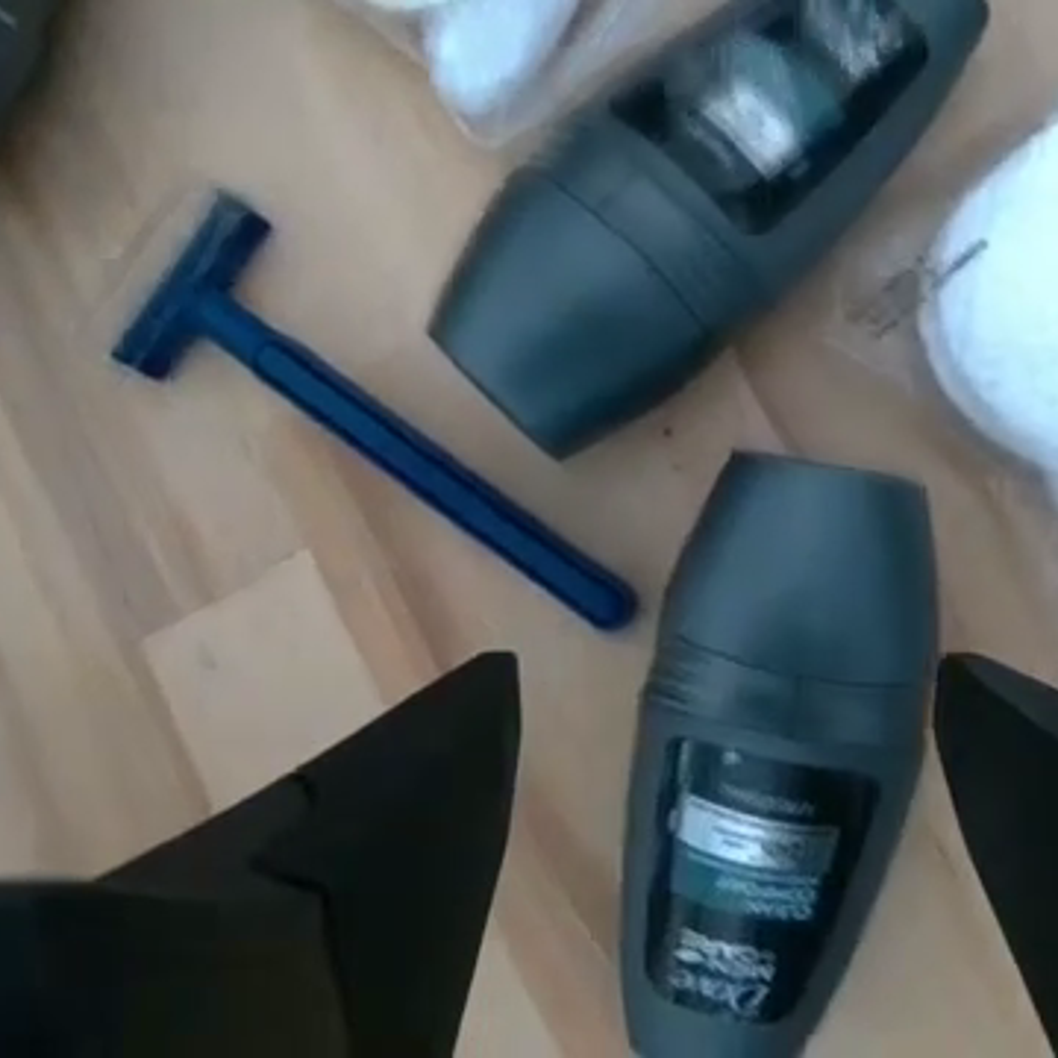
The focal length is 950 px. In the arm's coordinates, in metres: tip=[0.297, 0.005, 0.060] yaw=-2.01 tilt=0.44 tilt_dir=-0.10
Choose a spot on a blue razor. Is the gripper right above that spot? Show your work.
Blue razor: at (362, 442)
Where the gripper would land: (751, 680)
Gap right in the image ≈ -0.073 m
Gap up in the image ≈ 0.042 m
Image right, in the arm's axes = (cos(yaw), sin(yaw)) = (cos(-2.01), sin(-2.01)) = (-0.425, -0.905)
Image up, in the arm's axes = (-sin(yaw), cos(yaw)) = (0.905, -0.425)
Move = gap right × image right + gap up × image up = -0.073 × (-0.425, -0.905) + 0.042 × (0.905, -0.425) = (0.069, 0.048) m
Goal = tip + move = (0.297, 0.005) + (0.069, 0.048) = (0.366, 0.053) m
Distance to move = √(0.069² + 0.048²) = 0.084 m
Lined up (within 0.02 m)? 0.084 ≥ 0.02, so no
